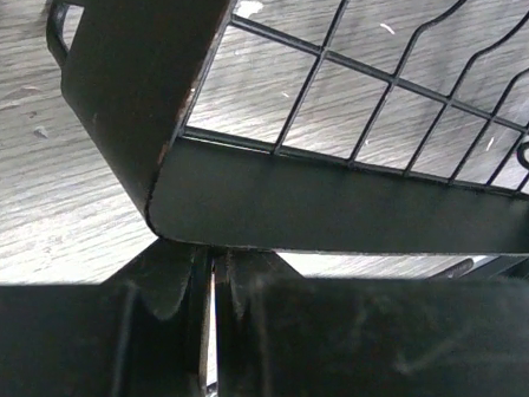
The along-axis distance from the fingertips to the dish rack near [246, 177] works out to 0.9 cm.
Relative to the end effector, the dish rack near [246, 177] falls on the right.
